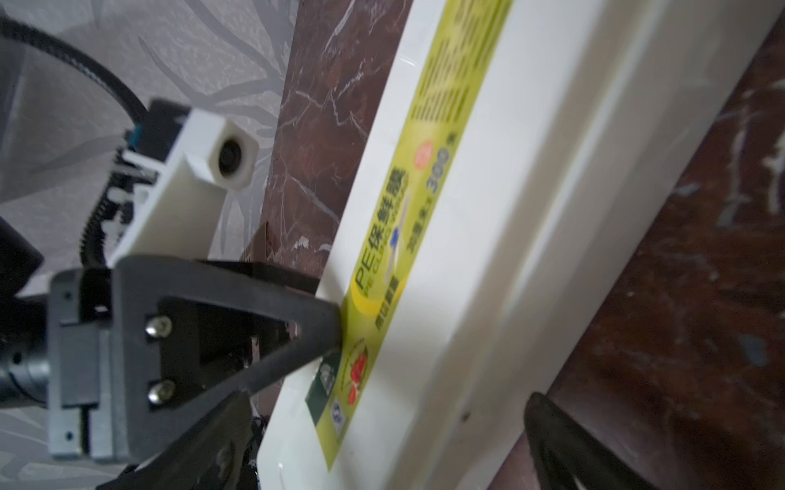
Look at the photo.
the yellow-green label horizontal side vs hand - right
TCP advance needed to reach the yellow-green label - 4 cm
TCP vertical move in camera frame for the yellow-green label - up
